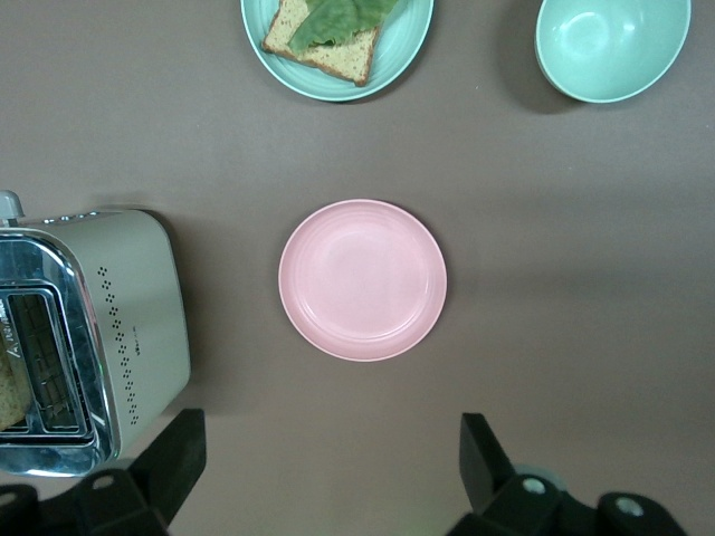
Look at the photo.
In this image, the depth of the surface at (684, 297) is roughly 50.4 centimetres.
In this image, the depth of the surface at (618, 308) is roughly 51.3 centimetres.
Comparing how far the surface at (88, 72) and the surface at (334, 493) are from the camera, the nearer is the surface at (88, 72).
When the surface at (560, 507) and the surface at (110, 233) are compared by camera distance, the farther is the surface at (110, 233).
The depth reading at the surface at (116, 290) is 41.9 centimetres.
